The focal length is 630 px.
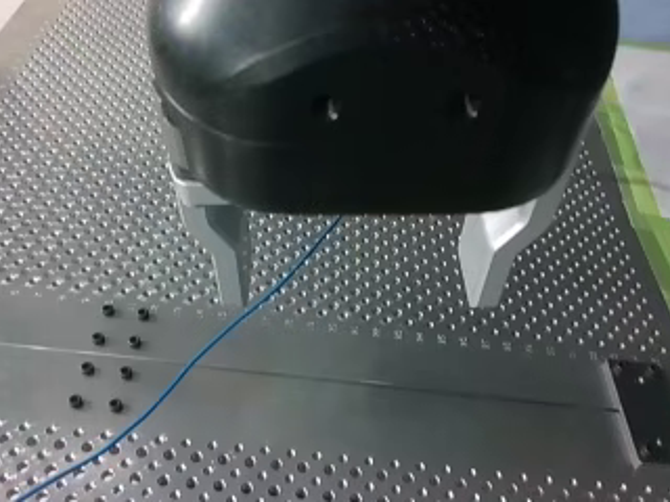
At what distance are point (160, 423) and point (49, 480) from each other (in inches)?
3.33

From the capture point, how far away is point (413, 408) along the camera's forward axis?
522 millimetres

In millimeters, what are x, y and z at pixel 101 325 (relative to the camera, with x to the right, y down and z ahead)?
(-199, 63, 535)

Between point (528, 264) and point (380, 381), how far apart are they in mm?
224

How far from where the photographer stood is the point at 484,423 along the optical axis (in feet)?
1.712

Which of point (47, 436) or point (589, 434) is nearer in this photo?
point (47, 436)

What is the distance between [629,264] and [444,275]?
8.04 inches

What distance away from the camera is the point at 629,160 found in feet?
2.686

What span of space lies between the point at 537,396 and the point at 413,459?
13.1cm

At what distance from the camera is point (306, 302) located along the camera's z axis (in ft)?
1.920

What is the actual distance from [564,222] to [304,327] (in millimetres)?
332

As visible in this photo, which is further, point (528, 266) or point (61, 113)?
point (61, 113)

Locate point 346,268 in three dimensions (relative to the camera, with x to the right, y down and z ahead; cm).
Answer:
(1.1, 1.7, 62.2)

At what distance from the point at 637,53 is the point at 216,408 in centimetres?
90.1

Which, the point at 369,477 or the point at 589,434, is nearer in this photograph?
the point at 369,477

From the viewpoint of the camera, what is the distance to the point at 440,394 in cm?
53.6

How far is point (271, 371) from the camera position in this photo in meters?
0.527

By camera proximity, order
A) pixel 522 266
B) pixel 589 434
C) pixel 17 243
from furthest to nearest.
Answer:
pixel 522 266 → pixel 17 243 → pixel 589 434

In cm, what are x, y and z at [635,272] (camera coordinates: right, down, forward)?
(31.0, 2.3, 67.4)

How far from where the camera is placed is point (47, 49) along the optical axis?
2.676 feet

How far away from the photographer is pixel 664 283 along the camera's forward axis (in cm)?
67.0

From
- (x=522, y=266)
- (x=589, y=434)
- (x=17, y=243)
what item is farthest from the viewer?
(x=522, y=266)

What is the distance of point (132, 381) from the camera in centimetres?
50.1
